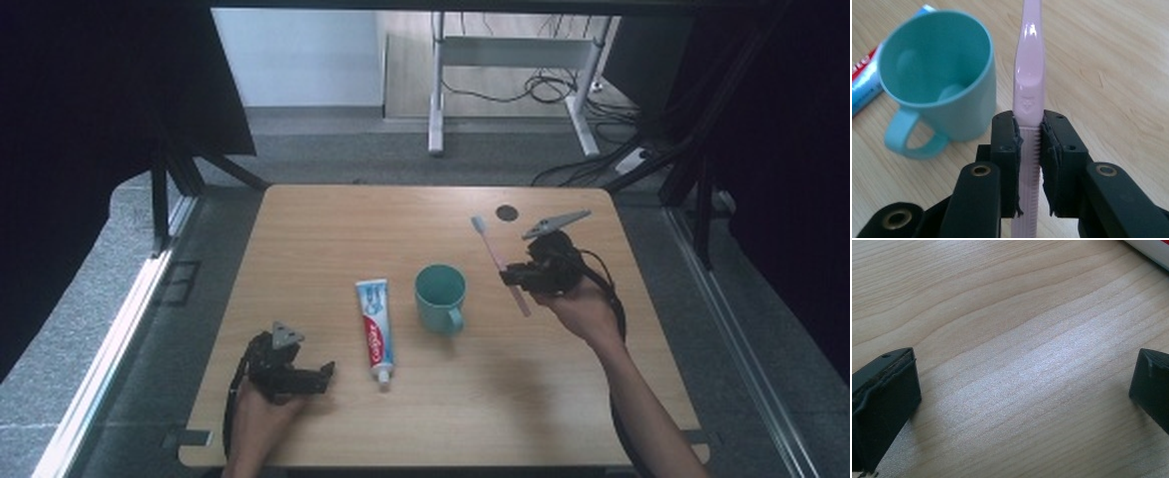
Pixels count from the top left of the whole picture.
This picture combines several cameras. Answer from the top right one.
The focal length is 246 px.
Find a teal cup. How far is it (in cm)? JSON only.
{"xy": [941, 78], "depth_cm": 25.7}
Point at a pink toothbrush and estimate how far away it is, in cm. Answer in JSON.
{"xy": [1030, 67], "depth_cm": 9.4}
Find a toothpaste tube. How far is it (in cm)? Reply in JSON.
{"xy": [852, 88], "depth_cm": 25.8}
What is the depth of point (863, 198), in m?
0.239
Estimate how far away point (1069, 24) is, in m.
0.312
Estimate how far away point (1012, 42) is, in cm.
30.6
